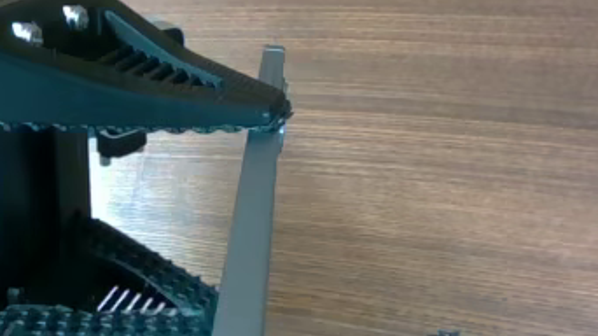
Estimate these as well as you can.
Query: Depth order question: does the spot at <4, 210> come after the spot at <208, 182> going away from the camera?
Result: no
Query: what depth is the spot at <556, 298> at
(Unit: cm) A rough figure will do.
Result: 39
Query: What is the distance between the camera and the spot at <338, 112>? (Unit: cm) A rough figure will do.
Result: 45
